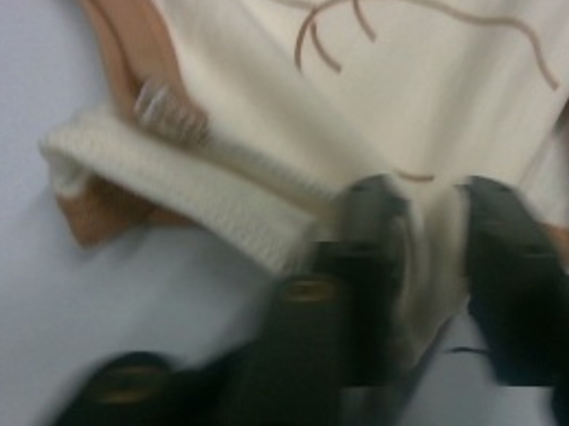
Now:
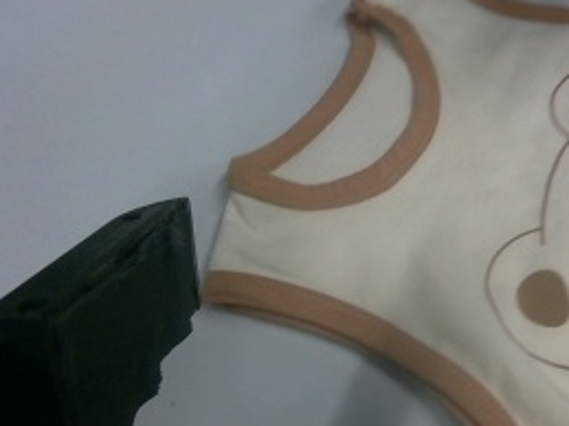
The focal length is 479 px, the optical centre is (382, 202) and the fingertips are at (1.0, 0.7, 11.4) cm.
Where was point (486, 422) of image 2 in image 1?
[107, 3]
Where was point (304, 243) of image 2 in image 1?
out of view
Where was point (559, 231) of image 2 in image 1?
out of view
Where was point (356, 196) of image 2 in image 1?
out of view
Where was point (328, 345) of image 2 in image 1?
out of view
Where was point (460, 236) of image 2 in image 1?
out of view
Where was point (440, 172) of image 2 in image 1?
out of view
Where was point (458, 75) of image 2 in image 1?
out of view
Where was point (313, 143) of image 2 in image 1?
out of view
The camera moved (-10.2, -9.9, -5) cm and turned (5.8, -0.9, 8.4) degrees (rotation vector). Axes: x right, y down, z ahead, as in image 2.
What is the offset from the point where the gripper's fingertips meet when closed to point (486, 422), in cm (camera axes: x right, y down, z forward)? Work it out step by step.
Same point in image 1: (107, 3)
Lens distortion: small
With the camera's turn undone = (107, 3) rotated by (-5.8, 0.9, -8.4) degrees = (104, 98)
Disparity in x = 104 - 486 = -382 px
Pixels from centre = 104 - 382 = -278 px
Depth = (focal length * move right - pixels from centre * move ahead) / disparity = (479 * (-10.2) - (-278) * (-5)) / (-382) = (-4885.8 - 1390) / (-382) = -6275.8 / (-382) = 16.4 cm
Right of the camera = (x - centre x) * depth / focal length = (486 - 382) * 16.4 / 479 = 3.6 cm
Down from the camera = (y - centre y) * depth / focal length = (422 - 202) * 16.4 / 479 = 7.5 cm
From the fingertips = (right, down, depth) - fingertips = (3.6, 7.5, 16.4) - (1.0, 0.7, 11.4) = (2.6, 6.8, 5.0) cm
If I closed now, would that point be between the fingertips? no
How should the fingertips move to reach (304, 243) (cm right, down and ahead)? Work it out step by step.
Same point in image 1: out of view, so can't triangulate
Estimated depth: about 19.2 cm
Right of the camera = (x - centre x) * depth / focal length = (304 - 382) * 19.2 / 479 = -3.1 cm
Down from the camera = (y - centre y) * depth / focal length = (243 - 202) * 19.2 / 479 = 1.6 cm
From the fingertips = (right, down, depth) - fingertips = (-3.1, 1.6, 19.2) - (1.0, 0.7, 11.4) = (-4.1, 0.9, 7.8) cm
If I closed now, would that point be between the fingertips? no
